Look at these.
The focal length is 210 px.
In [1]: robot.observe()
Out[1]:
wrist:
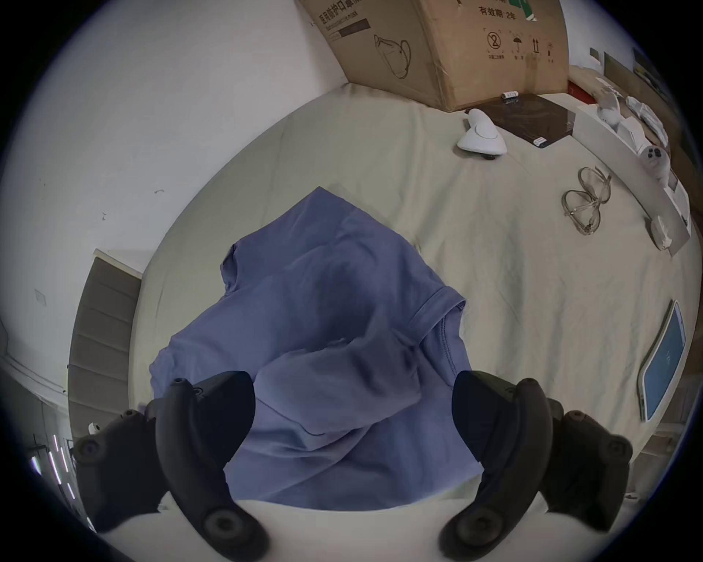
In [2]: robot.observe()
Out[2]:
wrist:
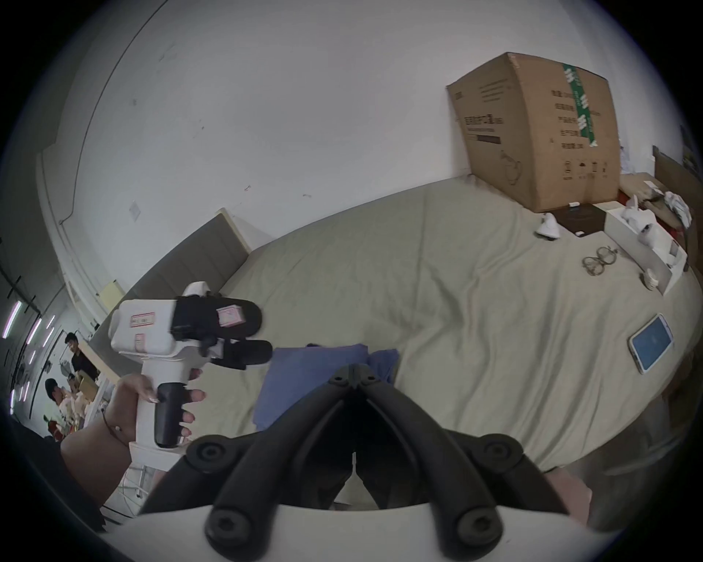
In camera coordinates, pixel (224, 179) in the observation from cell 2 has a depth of 42 inches.
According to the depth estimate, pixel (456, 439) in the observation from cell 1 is 5 inches from the camera.
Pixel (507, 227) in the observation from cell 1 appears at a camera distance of 6 inches.
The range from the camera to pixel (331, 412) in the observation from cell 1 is 6 inches.
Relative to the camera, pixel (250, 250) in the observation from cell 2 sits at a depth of 55 inches.
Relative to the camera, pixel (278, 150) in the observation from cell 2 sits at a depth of 38 inches.
